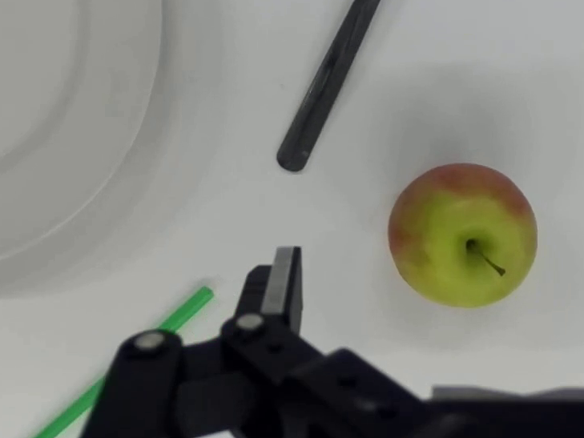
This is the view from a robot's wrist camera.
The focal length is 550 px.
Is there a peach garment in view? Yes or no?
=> no
Find an apple. Give the pixel, then the depth in mm. If something is missing from the image, reply "not visible".
=> (x=464, y=235), 230 millimeters
Report the point-to-point distance between the surface at (x=360, y=423) and the surface at (x=341, y=92).
=> The direct distance between the surface at (x=360, y=423) and the surface at (x=341, y=92) works out to 221 millimeters.
